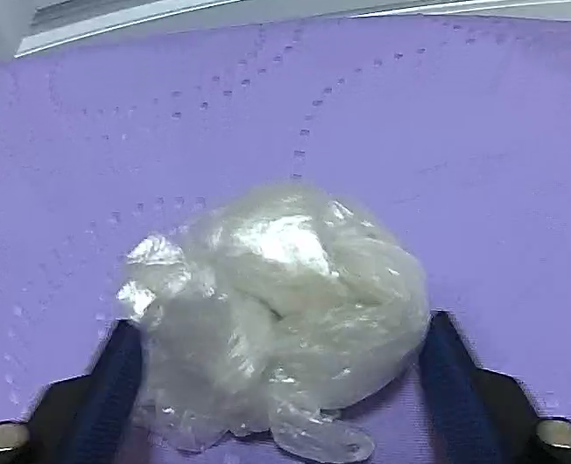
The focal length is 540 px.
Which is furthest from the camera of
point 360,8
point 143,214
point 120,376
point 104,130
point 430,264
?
point 360,8

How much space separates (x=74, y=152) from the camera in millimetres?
189

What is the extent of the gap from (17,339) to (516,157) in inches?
6.46

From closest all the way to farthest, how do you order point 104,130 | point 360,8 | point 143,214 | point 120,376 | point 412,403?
point 120,376 < point 412,403 < point 143,214 < point 104,130 < point 360,8

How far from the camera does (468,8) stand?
599 mm

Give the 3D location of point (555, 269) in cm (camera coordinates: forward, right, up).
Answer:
(13.5, 7.4, -1.1)

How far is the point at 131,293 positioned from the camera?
10.5cm

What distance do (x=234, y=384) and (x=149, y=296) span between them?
0.03 metres

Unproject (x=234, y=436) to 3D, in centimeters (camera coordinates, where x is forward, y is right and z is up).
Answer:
(12.0, -1.2, -4.8)

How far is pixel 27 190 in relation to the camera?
0.592 feet

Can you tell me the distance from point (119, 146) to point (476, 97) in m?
0.13

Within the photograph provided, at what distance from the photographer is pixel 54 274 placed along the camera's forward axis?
15.6 cm

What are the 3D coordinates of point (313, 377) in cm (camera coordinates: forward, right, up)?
(10.5, 0.6, -2.9)

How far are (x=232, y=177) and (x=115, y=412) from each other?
9.4 centimetres

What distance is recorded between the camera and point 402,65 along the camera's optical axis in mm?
195

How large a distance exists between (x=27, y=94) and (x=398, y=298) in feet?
0.64

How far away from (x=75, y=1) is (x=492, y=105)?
48.7cm

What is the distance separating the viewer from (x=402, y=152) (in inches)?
6.59

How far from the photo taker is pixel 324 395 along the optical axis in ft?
0.35

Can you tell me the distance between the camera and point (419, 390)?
0.397ft

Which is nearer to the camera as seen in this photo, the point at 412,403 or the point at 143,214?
the point at 412,403

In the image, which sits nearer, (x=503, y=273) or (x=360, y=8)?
(x=503, y=273)

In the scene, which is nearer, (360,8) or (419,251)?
(419,251)
